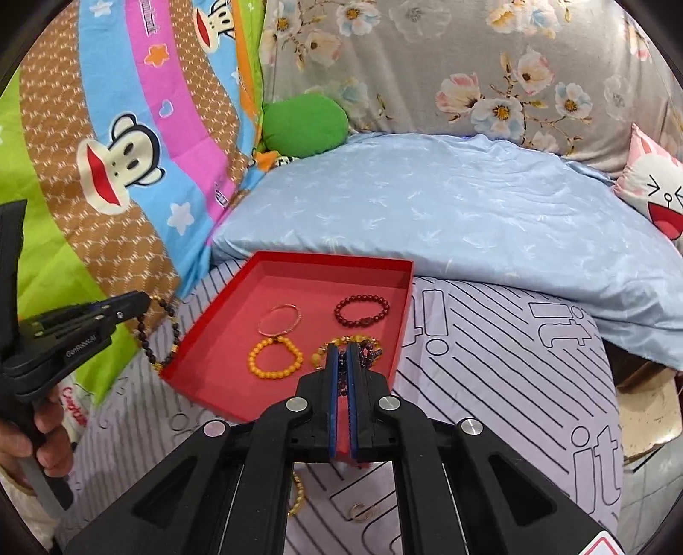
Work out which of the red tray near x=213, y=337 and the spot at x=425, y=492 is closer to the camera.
Between the red tray near x=213, y=337 and the spot at x=425, y=492, the lens is nearest to the spot at x=425, y=492.
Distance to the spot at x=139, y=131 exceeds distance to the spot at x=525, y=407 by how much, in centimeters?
The depth offset of the spot at x=139, y=131 relative to the spot at x=525, y=407 is 13.7 cm.
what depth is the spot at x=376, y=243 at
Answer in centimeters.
Looking through the camera, the spot at x=376, y=243 is about 39.5 cm away.
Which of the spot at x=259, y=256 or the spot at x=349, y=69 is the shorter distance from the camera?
Weighing the spot at x=259, y=256 against the spot at x=349, y=69 for camera distance, the nearer is the spot at x=259, y=256.
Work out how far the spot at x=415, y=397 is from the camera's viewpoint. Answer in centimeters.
The spot at x=415, y=397 has a depth from the camera of 24.0 cm.
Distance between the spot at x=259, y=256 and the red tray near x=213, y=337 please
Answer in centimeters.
Straight-line distance, the spot at x=259, y=256 to the red tray near x=213, y=337: 14.8 cm.
